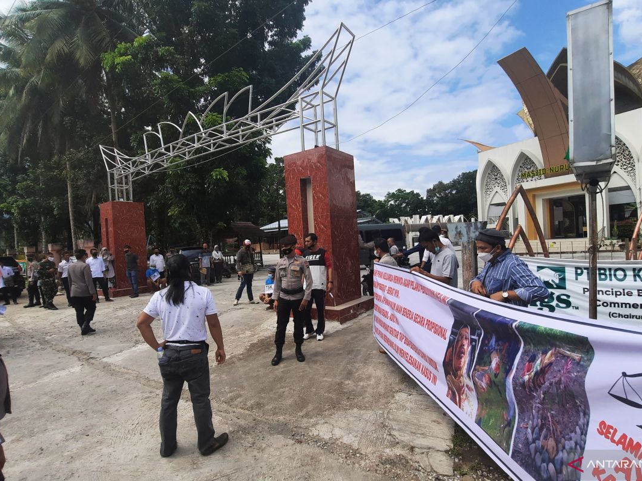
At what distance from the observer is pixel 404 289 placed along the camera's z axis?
154 inches

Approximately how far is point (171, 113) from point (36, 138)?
443 inches

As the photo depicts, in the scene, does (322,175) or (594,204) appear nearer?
(594,204)

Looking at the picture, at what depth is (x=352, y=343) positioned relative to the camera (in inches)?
212

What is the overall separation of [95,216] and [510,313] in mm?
26385

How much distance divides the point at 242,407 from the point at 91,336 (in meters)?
4.85

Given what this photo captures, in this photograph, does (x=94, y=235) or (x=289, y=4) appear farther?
(x=94, y=235)

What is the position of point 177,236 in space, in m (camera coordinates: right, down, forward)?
(-9.37, -0.25, 23.38)

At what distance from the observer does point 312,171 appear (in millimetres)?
6748

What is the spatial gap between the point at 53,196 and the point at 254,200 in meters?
12.7

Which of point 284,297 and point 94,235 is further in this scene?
point 94,235

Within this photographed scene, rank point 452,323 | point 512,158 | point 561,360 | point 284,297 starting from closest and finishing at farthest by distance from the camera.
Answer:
point 561,360 → point 452,323 → point 284,297 → point 512,158

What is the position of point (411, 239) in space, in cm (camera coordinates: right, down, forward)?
(788, -7, 3190)

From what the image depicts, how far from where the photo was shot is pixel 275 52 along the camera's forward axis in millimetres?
20431

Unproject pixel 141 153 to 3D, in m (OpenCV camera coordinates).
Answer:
(-8.54, -4.16, 17.04)

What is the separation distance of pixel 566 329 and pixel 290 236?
3460 millimetres

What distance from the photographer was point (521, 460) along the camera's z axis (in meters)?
2.12

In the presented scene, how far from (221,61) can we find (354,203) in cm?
1518

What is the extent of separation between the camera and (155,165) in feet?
50.6

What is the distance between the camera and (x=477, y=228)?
965 centimetres

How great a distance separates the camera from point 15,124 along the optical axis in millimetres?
19167

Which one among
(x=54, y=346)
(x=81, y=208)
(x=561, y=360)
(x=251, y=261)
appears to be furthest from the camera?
(x=81, y=208)

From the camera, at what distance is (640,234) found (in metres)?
19.7
